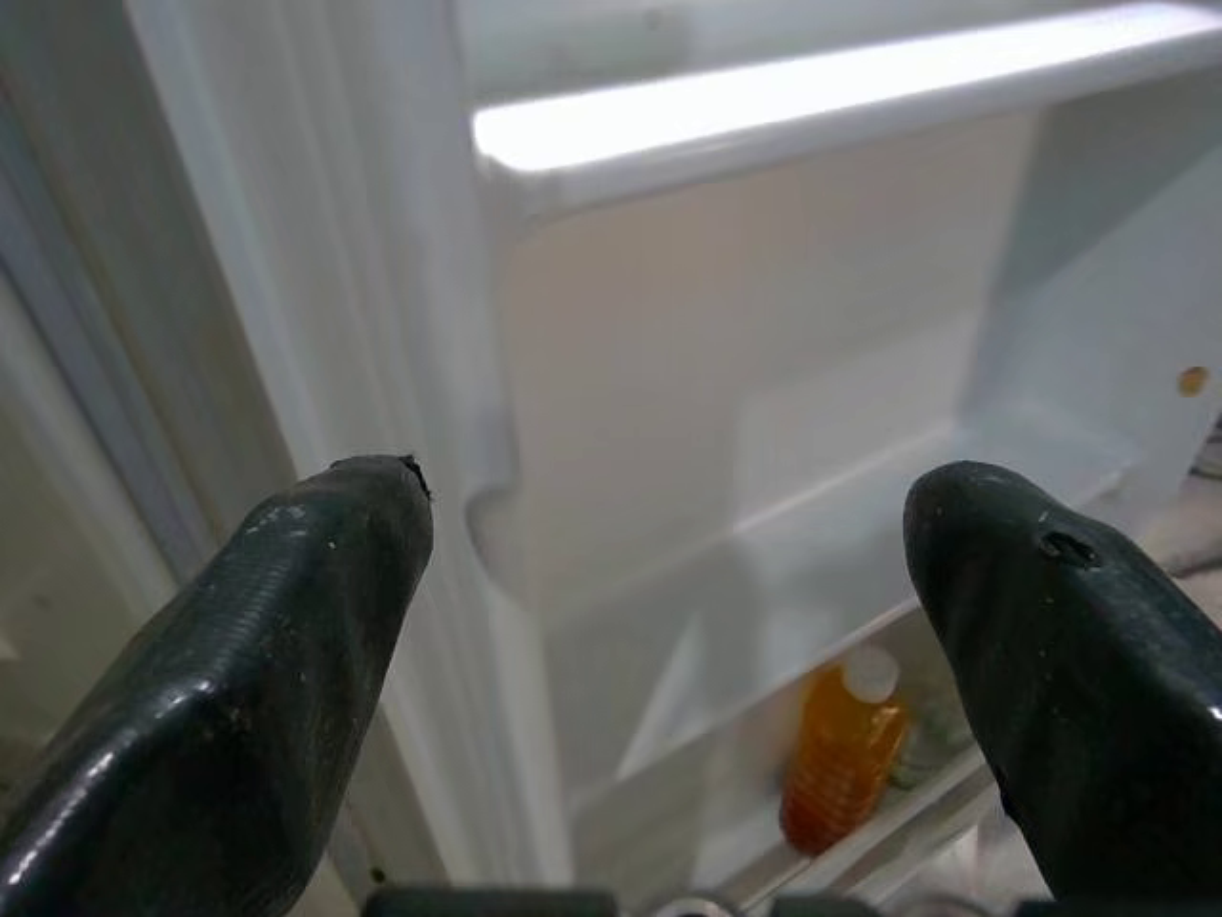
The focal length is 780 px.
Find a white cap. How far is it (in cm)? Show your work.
Pixel: (871, 673)
Edges: (842, 674), (898, 674)
Span in pixels = 898 − 842 = 56 px
Physical span ≈ 3.1 cm
Distance from the camera = focal length × physical span ÷ span in pixels = 780 × 3.1 ÷ 56 = 43.2 cm
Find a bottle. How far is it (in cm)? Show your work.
Pixel: (854, 721)
Edges: (798, 738), (890, 764)
Span in pixels = √((890 − 798)² + (764 − 738)²) = 96 px
Physical span ≈ 5.5 cm
Distance from the camera = focal length × physical span ÷ span in pixels = 780 × 5.5 ÷ 96 = 44.7 cm
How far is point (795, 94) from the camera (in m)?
0.165
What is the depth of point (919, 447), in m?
0.376
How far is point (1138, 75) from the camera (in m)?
0.218
